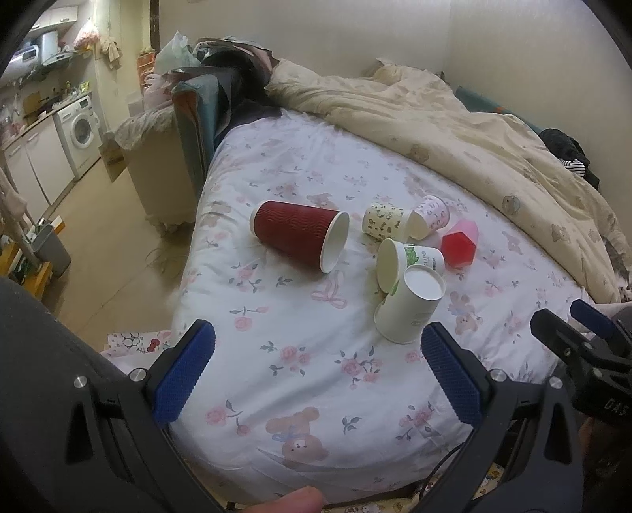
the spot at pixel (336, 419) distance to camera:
19.5 cm.
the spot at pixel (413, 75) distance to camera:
107.2 cm.
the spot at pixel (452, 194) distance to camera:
50.2 cm.
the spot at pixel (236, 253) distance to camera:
33.7 cm.
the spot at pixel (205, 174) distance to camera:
55.8 cm.
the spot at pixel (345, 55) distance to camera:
121.3 cm.
